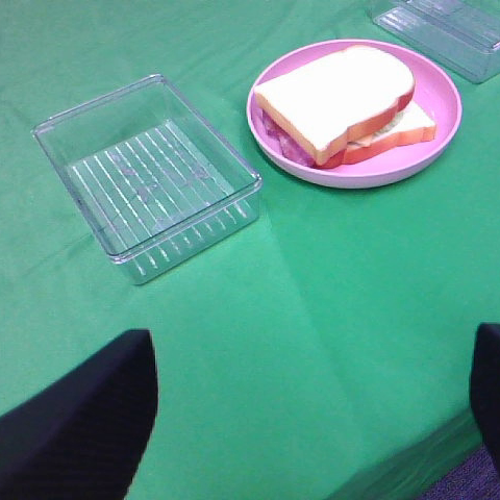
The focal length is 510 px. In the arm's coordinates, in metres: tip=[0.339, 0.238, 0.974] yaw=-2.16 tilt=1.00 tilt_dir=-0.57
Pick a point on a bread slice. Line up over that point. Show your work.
Bread slice: pixel (340, 98)
Spot straight below the gripper: below the image
Gap right in the image ≈ 0.025 m
Gap up in the image ≈ 0.349 m
Image right, in the arm's axes = (cos(yaw), sin(yaw)) = (cos(-2.16), sin(-2.16)) = (-0.556, -0.831)
Image up, in the arm's axes = (-sin(yaw), cos(yaw)) = (0.831, -0.556)
Move = gap right × image right + gap up × image up = 0.025 × (-0.556, -0.831) + 0.349 × (0.831, -0.556) = (0.276, -0.215) m
Target = tip + move = (0.339, 0.238) + (0.276, -0.215) = (0.615, 0.023) m
Length of the move = √(0.276² + (-0.215)²) = 0.350 m
Already lined up (within 0.02 m)? 0.350 ≥ 0.02, so no
